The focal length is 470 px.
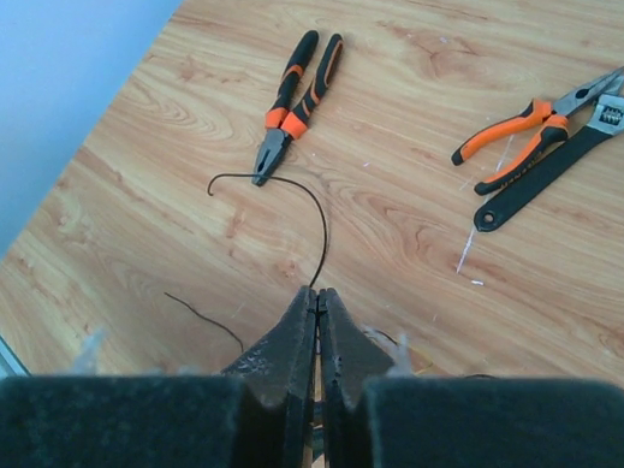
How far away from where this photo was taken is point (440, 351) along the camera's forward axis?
39.3cm

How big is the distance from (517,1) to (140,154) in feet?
1.602

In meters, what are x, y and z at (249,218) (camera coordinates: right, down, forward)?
(-0.069, -0.017, 0.521)

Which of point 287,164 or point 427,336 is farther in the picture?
point 287,164

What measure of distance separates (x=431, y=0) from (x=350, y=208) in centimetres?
26.3

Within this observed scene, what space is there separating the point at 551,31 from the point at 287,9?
32.6cm

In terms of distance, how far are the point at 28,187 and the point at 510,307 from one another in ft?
2.225

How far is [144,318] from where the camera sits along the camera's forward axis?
53.1 centimetres

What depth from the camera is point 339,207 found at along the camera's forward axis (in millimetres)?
480

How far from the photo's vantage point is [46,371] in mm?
564

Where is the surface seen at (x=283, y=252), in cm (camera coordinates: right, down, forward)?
(-3.0, 1.9, 48.9)

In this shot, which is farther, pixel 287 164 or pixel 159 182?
pixel 159 182

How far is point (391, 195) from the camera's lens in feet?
1.516

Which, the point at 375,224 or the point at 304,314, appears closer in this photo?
the point at 304,314

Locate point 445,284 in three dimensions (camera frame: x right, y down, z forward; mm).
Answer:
(118, 45, 411)

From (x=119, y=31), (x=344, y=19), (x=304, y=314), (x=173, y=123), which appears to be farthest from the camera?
(x=119, y=31)

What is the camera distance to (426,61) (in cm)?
49.9

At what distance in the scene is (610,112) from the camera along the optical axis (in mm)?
394

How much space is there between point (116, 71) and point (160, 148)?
0.646 feet

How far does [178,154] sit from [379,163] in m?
0.270

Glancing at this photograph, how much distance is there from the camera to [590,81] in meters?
0.401

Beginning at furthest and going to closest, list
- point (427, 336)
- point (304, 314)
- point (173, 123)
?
point (173, 123) > point (427, 336) > point (304, 314)

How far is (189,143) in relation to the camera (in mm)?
600
